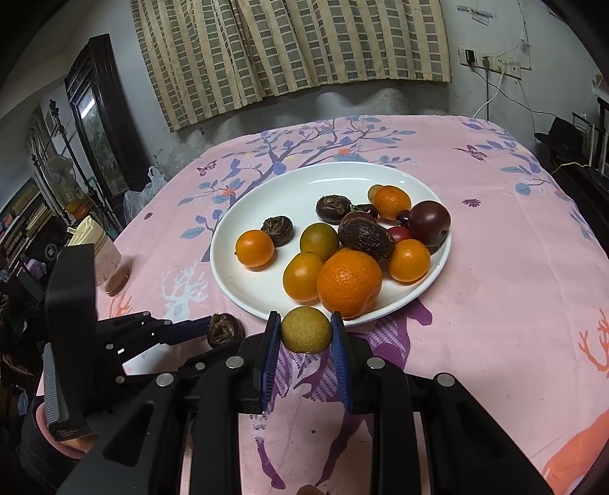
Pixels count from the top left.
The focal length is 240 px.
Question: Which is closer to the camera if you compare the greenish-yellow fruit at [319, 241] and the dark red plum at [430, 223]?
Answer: Pretty sure it's the dark red plum.

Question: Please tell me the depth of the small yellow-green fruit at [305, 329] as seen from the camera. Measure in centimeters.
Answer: It's roughly 11 centimeters from the lens.

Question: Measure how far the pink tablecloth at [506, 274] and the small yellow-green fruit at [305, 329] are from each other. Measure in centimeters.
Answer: My estimate is 20 centimeters.

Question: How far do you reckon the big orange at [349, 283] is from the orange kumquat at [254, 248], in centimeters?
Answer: About 12 centimeters.

